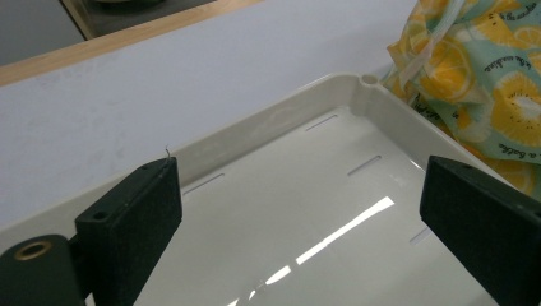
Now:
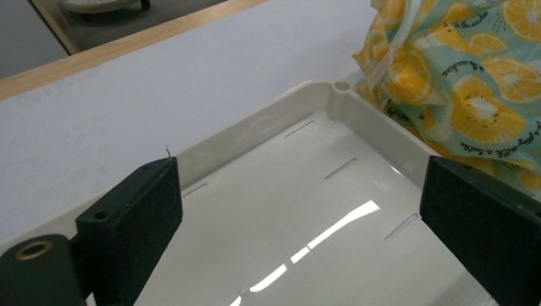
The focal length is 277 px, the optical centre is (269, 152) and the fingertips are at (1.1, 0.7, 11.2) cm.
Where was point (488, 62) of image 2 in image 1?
[533, 58]
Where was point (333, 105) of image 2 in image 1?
[358, 99]
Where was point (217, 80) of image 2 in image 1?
[236, 70]
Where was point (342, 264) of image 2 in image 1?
[361, 262]
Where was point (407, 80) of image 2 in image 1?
[444, 76]
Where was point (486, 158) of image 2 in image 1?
[528, 162]
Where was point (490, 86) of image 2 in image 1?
[537, 84]
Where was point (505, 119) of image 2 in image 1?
out of view
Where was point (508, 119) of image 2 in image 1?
out of view
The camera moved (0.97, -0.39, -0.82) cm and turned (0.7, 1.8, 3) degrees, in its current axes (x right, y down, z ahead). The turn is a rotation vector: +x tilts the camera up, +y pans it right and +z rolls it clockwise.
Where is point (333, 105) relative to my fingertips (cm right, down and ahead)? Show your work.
Same point in image 1: (358, 99)
Lens distortion: small
Without the rotation = (358, 99) rotated by (-0.7, -1.8, -3) degrees = (346, 99)
Shift in x = 346 - 333 = 13 px
Pixels from centre = 346 - 269 = 77 px
Depth = (focal length * move right - pixels from centre * move ahead) / shift = (277 * 0.97 - 77 * (-0.82)) / 13 = (268.69 - (-63.14)) / 13 = 331.83 / 13 = 25.5 cm
Right of the camera = (x - centre x) * depth / focal length = (333 - 269) * 25.5 / 277 = 5.9 cm
Down from the camera = (y - centre y) * depth / focal length = (105 - 152) * 25.5 / 277 = -4.3 cm
Offset = (right, down, depth) - fingertips = (5.9, -4.3, 25.5) - (1.1, 0.7, 11.2) = (4.8, -5.0, 14.3) cm
Between the fingers? no
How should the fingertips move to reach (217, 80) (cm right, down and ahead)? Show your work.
Same point in image 1: (236, 70)
Lens distortion: small
Without the rotation = (236, 70) rotated by (-0.7, -1.8, -3) degrees = (223, 75)
Shift in x = 223 - 217 = 6 px, too small to triangulate
Estimated depth: about 31.0 cm
Right of the camera = (x - centre x) * depth / focal length = (217 - 269) * 31.0 / 277 = -5.8 cm
Down from the camera = (y - centre y) * depth / focal length = (80 - 152) * 31.0 / 277 = -8.1 cm
Offset = (right, down, depth) - fingertips = (-5.8, -8.1, 31.0) - (1.1, 0.7, 11.2) = (-6.9, -8.8, 19.8) cm
Between the fingers? no
